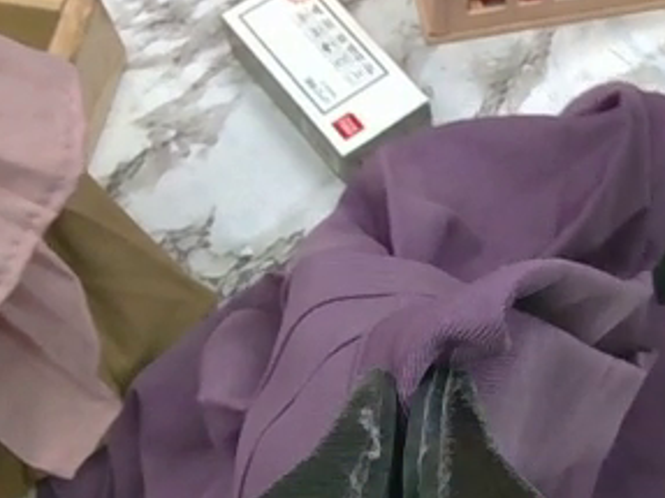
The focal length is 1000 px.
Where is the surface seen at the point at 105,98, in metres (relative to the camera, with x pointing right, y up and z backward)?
(-0.119, 0.080, -0.559)

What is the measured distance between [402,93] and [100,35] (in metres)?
0.161

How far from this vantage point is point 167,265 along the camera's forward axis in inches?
19.16

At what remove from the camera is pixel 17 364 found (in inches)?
12.24

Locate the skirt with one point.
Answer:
(520, 276)

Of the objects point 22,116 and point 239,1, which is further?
point 239,1

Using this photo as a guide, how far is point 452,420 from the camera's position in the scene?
116 millimetres

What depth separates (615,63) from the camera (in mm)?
547

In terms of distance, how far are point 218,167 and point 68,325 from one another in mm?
214

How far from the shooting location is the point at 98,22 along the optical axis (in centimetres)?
54.1

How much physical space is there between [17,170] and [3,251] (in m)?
0.021

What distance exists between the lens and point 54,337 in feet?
1.080

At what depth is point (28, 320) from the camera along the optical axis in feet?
1.029

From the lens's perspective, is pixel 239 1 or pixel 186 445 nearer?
pixel 186 445

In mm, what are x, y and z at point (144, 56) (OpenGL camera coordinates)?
(-102, 107, -580)

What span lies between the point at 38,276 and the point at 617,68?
341 millimetres

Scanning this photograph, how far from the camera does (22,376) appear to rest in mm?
312
